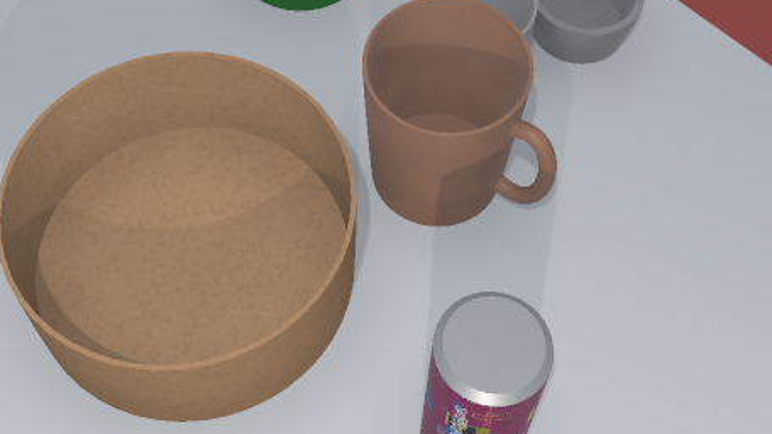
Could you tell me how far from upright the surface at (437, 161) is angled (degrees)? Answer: Approximately 3 degrees
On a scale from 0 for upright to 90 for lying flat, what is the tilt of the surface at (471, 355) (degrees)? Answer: Approximately 90 degrees
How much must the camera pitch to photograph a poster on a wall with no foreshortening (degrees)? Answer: Approximately 62 degrees
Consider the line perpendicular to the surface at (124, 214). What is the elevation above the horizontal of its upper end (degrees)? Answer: Approximately 90 degrees
